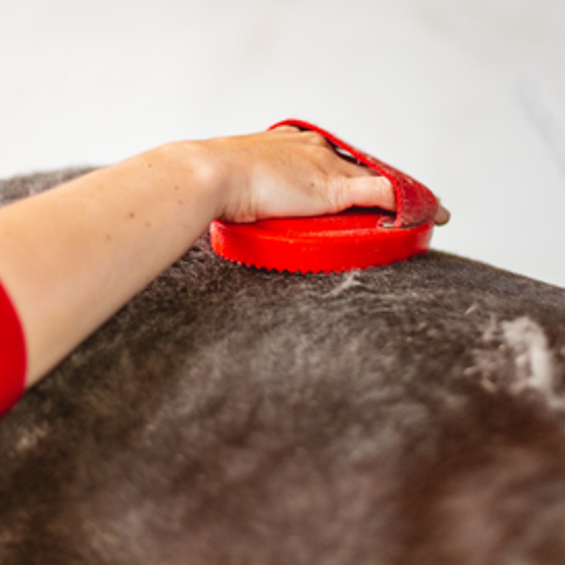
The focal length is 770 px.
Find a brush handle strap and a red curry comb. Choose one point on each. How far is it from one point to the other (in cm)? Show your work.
Brush handle strap: pixel (404, 183), depth ≈ 53.7 cm
Red curry comb: pixel (335, 229), depth ≈ 51.5 cm
Difference in the image plane ≈ 5.7 cm
Depth difference = 53.7 - 51.5 = 2.2 cm
Total distance = √(difference in the image plane² + depth difference²) = √(5.7² + 2.2²) = 6.1 cm
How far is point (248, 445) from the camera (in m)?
0.38
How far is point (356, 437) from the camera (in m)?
0.37
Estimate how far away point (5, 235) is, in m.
0.37
